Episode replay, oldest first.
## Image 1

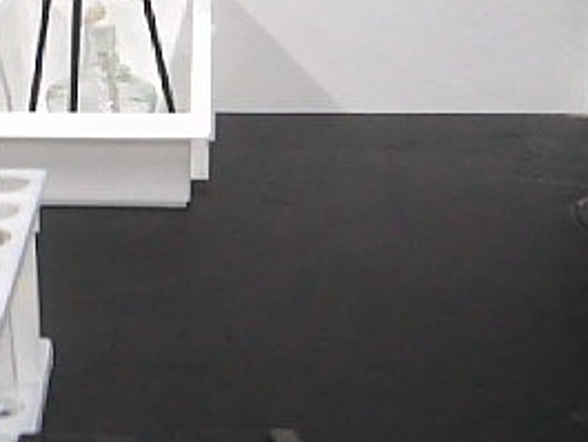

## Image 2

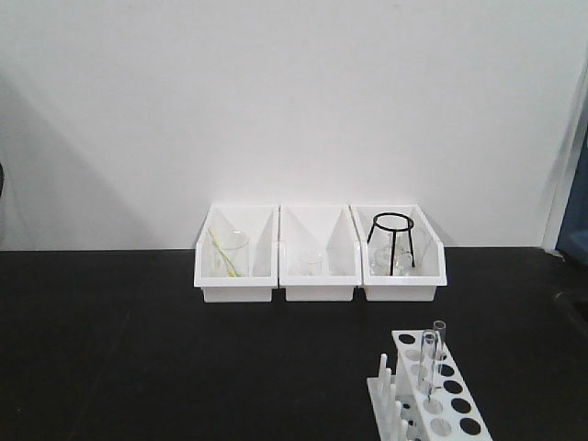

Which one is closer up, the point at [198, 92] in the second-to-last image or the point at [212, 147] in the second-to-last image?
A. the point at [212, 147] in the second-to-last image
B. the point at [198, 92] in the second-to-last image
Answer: B.
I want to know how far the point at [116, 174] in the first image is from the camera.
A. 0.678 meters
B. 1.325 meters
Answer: A.
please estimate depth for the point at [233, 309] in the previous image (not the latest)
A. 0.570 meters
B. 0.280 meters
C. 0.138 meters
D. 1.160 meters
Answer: A.
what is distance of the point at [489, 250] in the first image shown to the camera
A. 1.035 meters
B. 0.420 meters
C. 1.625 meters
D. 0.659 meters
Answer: D.
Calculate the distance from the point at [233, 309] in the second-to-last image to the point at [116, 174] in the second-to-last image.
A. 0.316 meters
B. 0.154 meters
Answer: B.
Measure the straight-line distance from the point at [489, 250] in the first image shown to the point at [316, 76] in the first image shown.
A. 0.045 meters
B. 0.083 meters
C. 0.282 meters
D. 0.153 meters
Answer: C.
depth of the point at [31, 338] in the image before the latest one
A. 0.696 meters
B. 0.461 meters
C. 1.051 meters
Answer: B.
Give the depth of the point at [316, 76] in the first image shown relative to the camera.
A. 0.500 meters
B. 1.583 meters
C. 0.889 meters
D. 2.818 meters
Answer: C.
